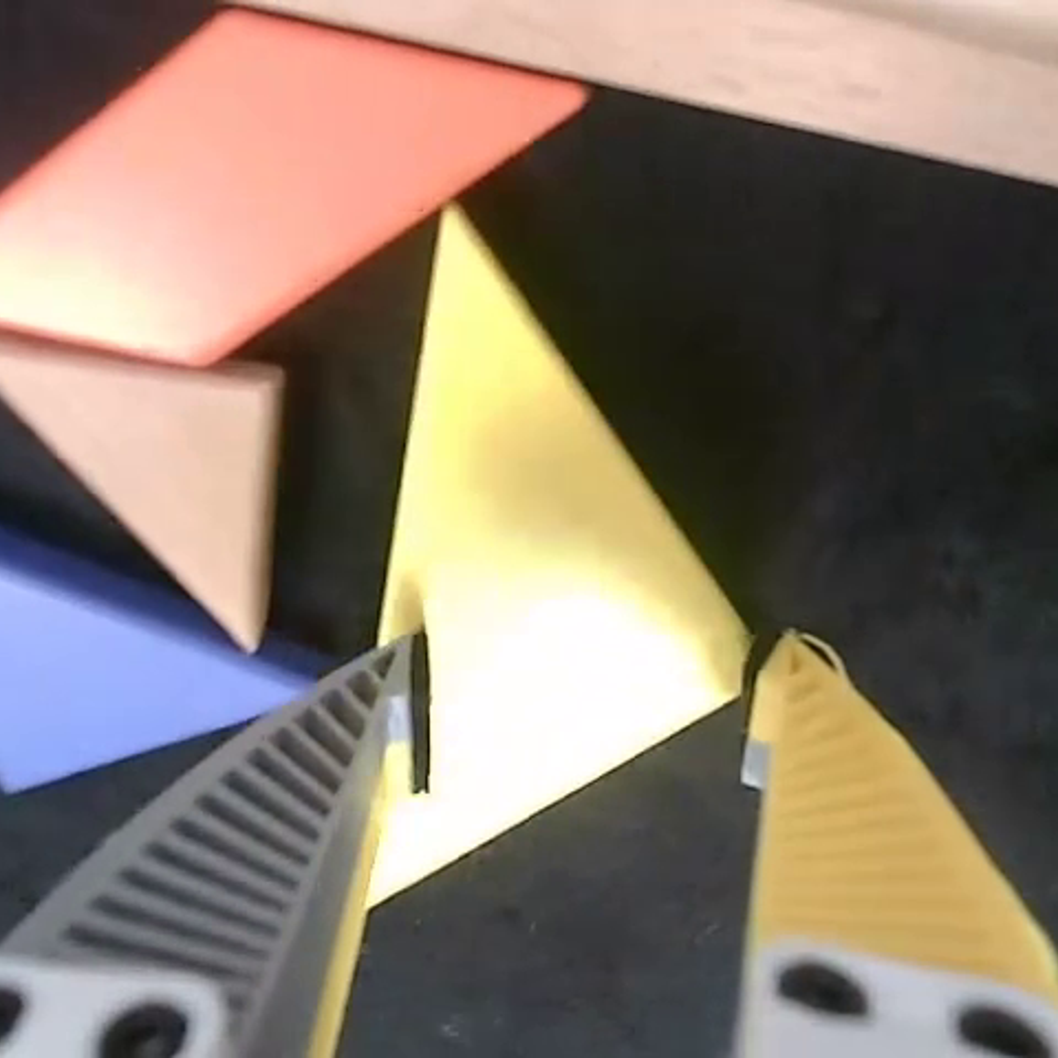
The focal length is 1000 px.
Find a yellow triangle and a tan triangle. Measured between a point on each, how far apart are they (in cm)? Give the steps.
Yellow triangle: at (538, 552), depth ~ 12.3 cm
Tan triangle: at (153, 455), depth ~ 11.9 cm
Difference across the image ~ 4.8 cm
Depth difference = 12.3 - 11.9 = 0.4 cm
Total distance = sqrt(difference across the image**2 + depth difference**2) = sqrt(4.8**2 + 0.4**2) = 4.8 cm
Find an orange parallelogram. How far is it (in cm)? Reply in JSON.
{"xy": [228, 190], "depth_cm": 10.7}
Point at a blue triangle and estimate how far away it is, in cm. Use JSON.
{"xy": [12, 640], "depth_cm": 12.9}
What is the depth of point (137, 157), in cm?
10.6
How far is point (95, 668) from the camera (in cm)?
13.1
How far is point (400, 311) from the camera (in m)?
0.115
